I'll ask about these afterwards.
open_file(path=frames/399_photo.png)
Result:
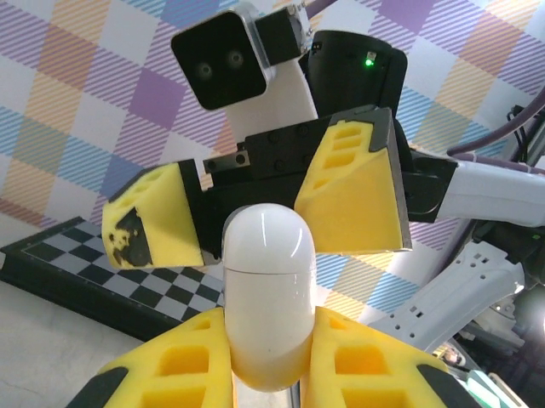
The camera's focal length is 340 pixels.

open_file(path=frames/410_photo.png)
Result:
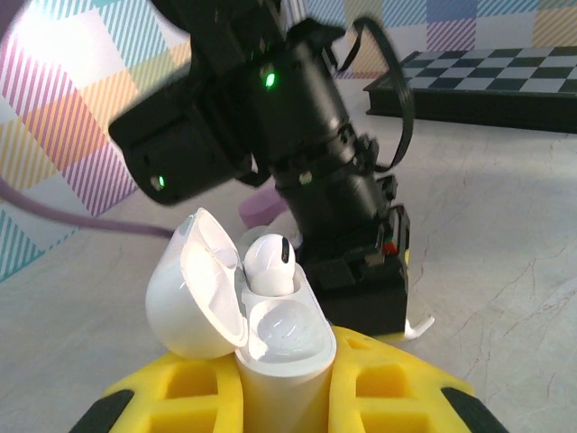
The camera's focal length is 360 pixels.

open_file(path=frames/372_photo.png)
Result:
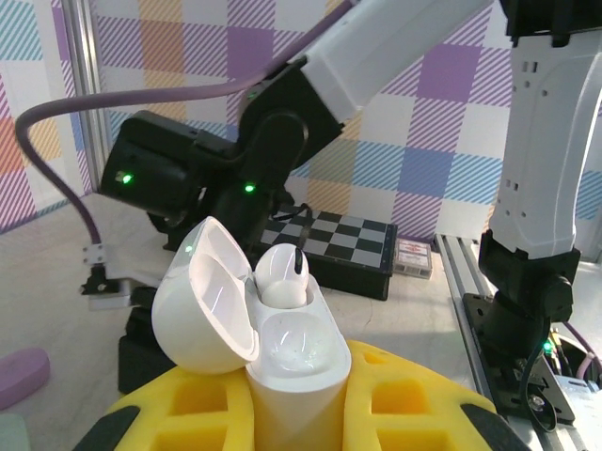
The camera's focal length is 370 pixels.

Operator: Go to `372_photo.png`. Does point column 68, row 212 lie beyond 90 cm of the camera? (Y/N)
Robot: N
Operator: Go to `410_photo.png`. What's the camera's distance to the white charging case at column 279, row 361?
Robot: About 6.8 cm.
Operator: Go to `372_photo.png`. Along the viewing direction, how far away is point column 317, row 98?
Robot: 24.5 cm.
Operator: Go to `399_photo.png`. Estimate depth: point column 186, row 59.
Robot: Looks like 16.4 cm.
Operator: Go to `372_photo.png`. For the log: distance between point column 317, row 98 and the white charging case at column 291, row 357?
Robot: Estimated: 20.7 cm.
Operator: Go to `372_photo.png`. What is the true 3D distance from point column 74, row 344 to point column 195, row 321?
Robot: Close to 41.4 cm.
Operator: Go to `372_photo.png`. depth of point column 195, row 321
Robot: It's 6.0 cm away.
